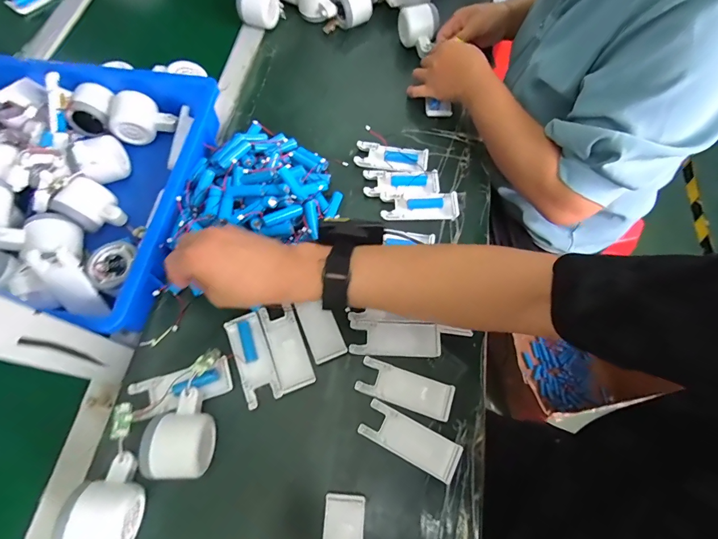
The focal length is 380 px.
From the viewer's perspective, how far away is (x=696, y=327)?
0.247 m

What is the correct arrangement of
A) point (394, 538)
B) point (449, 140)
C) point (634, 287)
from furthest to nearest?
point (449, 140)
point (394, 538)
point (634, 287)

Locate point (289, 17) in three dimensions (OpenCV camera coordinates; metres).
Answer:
(-0.130, -0.472, 0.711)

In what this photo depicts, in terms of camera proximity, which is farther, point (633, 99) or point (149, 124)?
point (149, 124)

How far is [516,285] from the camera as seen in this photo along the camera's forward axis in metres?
0.333

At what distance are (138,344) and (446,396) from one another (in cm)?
35.6

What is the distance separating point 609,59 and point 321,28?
0.496 m

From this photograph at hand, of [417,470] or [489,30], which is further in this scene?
[489,30]

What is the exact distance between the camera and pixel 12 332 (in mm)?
284

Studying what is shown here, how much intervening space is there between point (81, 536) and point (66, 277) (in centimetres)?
24.5

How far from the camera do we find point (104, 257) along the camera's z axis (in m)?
0.434

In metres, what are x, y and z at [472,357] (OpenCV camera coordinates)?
(0.134, 0.104, 0.448)

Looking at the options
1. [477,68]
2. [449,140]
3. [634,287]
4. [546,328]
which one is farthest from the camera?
[449,140]

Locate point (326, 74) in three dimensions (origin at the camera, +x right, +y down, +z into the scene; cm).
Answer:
(-5.5, -33.1, 64.5)

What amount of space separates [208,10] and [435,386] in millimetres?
1619

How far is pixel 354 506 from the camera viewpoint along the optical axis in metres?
0.380

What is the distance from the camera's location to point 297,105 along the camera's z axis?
61.0 centimetres

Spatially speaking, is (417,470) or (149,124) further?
(149,124)

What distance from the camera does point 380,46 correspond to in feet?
2.215

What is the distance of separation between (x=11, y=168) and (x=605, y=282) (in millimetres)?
627

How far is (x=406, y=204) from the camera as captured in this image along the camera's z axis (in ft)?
1.733

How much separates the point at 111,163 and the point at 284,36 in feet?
1.275

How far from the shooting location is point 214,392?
422 mm
